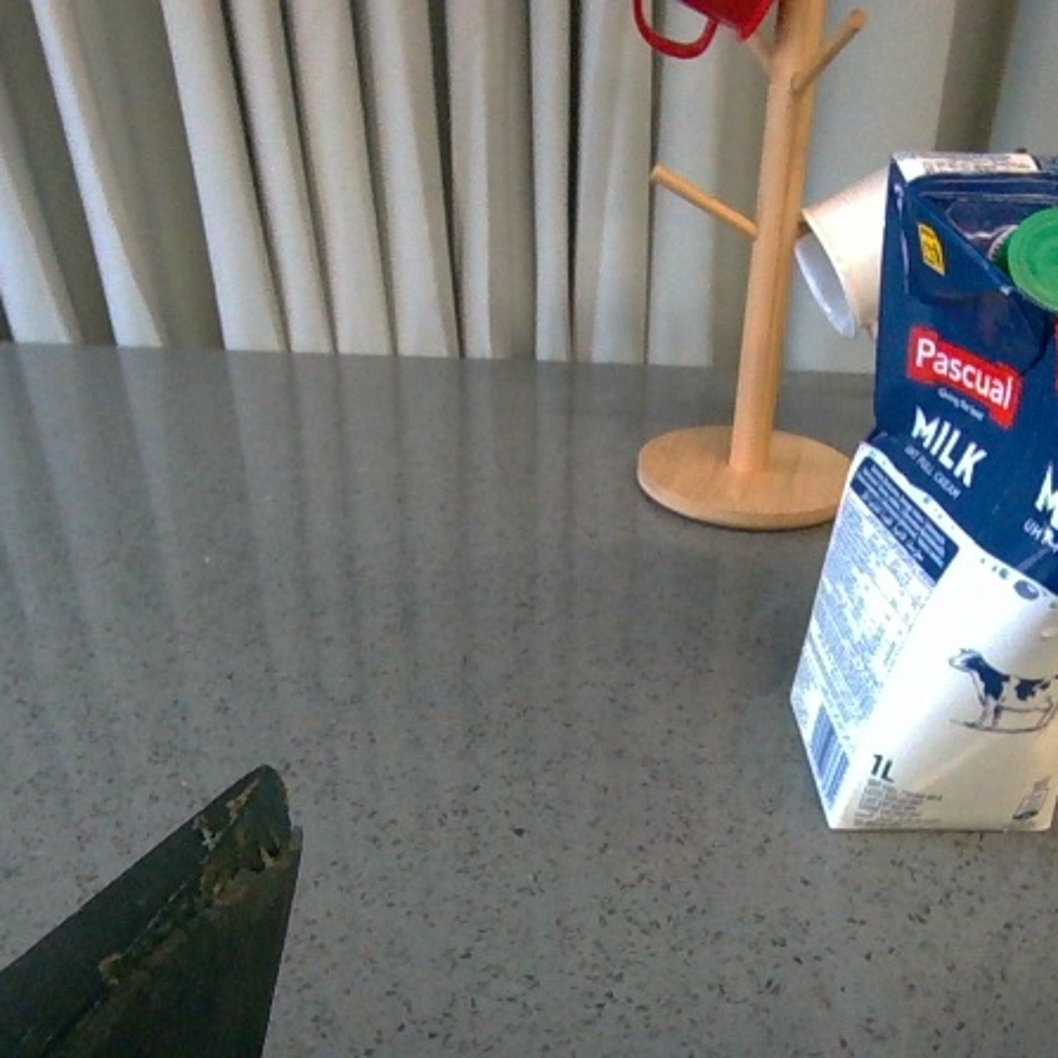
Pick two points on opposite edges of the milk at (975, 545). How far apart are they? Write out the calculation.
Real size ≈ 19.3 cm
Edge pixels: (923, 827), (1047, 162)
Apparent size = √((1047 - 923)² + (827 - 162)²) = 676 px
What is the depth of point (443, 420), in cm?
61.5
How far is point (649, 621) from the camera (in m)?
0.41
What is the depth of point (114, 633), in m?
0.38
